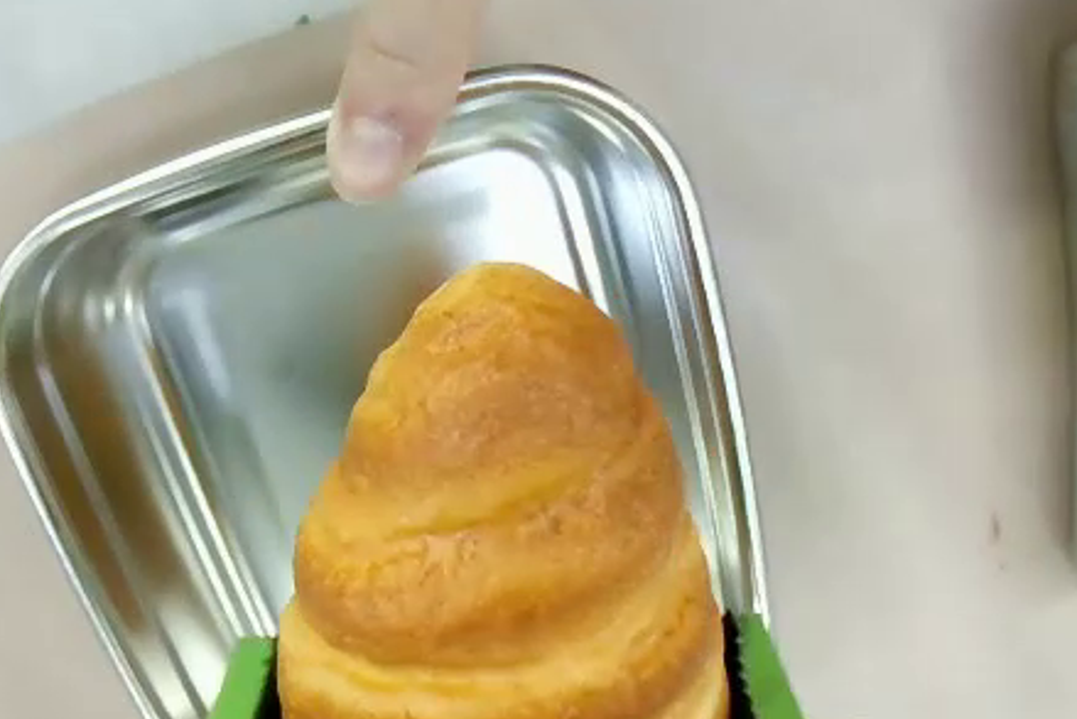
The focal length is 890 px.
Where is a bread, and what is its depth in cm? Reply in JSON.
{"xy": [504, 661], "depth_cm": 9.9}
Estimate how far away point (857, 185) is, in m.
0.19
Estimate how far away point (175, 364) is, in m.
0.20
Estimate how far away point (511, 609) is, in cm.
9.8
